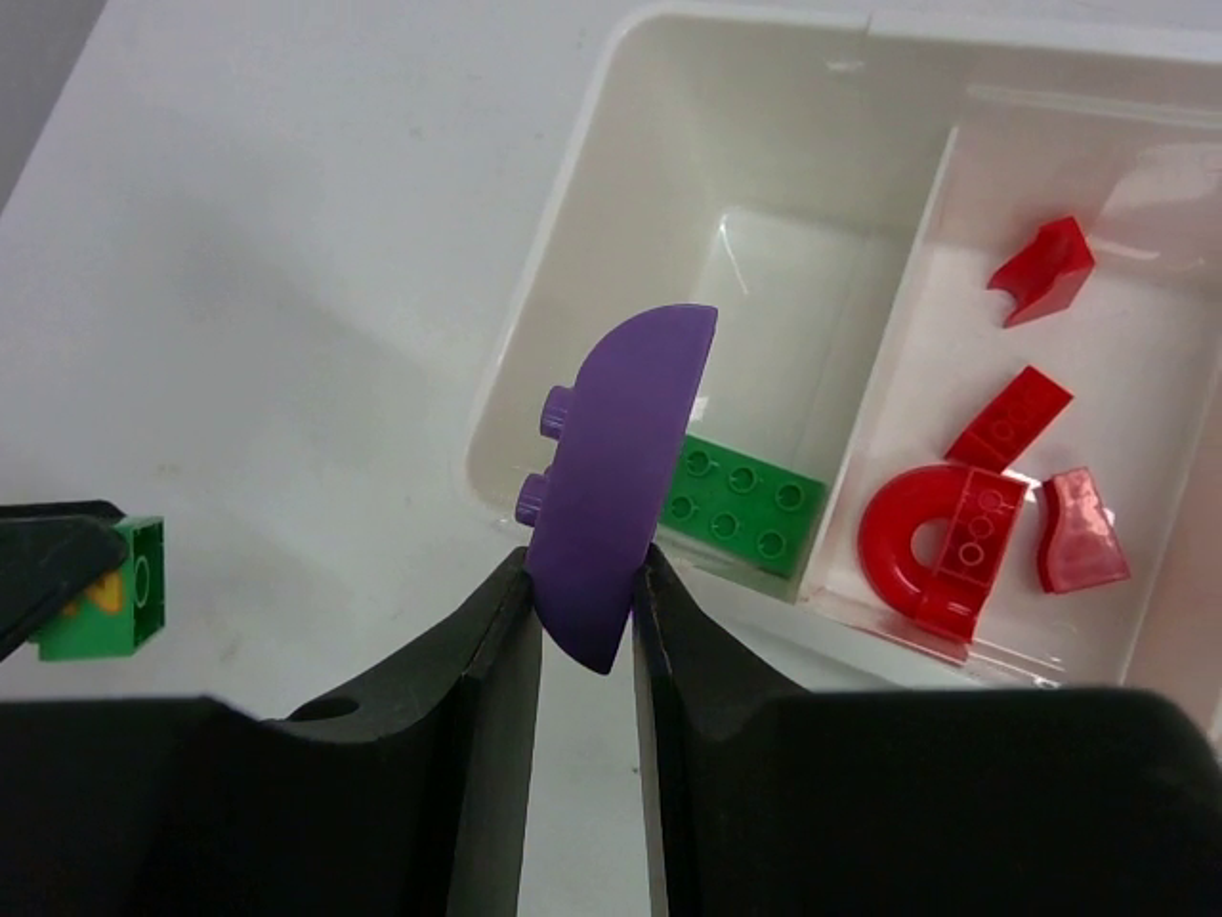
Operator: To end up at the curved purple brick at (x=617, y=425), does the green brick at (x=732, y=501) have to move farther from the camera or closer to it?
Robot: closer
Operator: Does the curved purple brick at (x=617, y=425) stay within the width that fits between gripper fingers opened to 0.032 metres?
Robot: Yes
